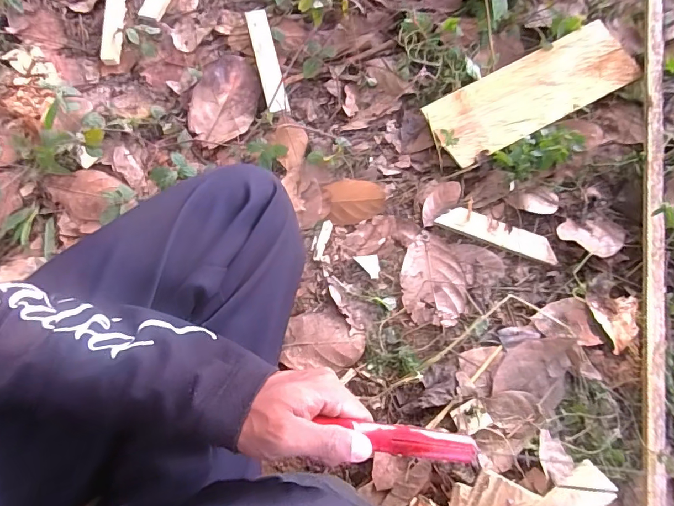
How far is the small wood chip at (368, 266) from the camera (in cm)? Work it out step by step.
Edge pixels: (352, 257), (378, 257)
Real size ≈ 3.4 cm
Size in the image = 378 - 352 = 26 px
Focal length ≈ 440 px
Depth = focal length * real size / size in the image = 440 * 3.4 / 26 = 57.5 cm
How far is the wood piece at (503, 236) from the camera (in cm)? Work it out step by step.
Edge pixels: (435, 218), (558, 262)
Real size ≈ 17.2 cm
Size in the image = sqrt((558 - 435)^2 + (262 - 218)^2) = 131 px
Depth = focal length * real size / size in the image = 440 * 17.2 / 131 = 57.8 cm
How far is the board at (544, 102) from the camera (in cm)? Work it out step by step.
Edge pixels: (435, 142), (623, 47)
Real size ≈ 30.5 cm
Size in the image = sqrt((623 - 435)^2 + (142 - 47)^2) = 211 px
Depth = focal length * real size / size in the image = 440 * 30.5 / 211 = 63.6 cm
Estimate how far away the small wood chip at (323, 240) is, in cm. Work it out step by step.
Edge pixels: (329, 220), (314, 261)
Real size ≈ 6.0 cm
Size in the image = sqrt((329 - 314)^2 + (261 - 220)^2) = 44 px
Depth = focal length * real size / size in the image = 440 * 6.0 / 44 = 60.0 cm
